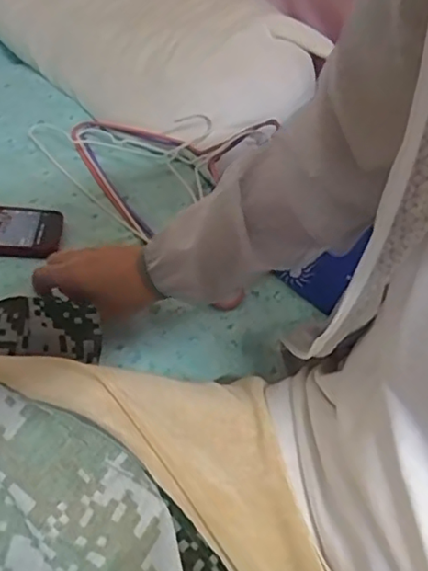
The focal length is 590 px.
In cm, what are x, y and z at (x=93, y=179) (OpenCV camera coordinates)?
(-15.9, -13.9, 77.1)

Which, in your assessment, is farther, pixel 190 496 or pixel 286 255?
pixel 286 255

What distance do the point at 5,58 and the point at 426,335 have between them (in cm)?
101.3

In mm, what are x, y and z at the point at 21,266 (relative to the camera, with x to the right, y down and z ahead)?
(-200, -20, 614)

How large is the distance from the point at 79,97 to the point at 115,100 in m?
0.085

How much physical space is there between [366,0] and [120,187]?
20.99 inches

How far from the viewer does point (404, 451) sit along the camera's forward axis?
28.0 centimetres

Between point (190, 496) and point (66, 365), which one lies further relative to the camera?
point (66, 365)

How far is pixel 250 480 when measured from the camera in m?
0.359

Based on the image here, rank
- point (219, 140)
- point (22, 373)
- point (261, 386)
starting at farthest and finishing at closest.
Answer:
point (219, 140) > point (261, 386) > point (22, 373)

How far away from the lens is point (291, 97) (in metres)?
0.828

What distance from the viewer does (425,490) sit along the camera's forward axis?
27.4cm

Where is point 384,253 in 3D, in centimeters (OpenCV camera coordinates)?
(7.4, -1.4, 25.7)

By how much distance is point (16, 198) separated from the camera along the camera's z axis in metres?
0.711

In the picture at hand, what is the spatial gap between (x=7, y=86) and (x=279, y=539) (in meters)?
0.828

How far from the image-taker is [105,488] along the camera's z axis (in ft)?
0.957

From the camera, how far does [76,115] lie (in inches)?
35.29

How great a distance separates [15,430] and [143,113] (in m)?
0.625

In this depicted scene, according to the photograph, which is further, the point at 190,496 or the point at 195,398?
the point at 195,398

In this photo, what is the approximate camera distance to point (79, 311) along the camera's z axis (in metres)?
0.449

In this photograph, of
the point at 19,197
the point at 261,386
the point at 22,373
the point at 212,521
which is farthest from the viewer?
the point at 19,197

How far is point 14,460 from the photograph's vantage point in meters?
0.276

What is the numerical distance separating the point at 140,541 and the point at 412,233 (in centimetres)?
18.8
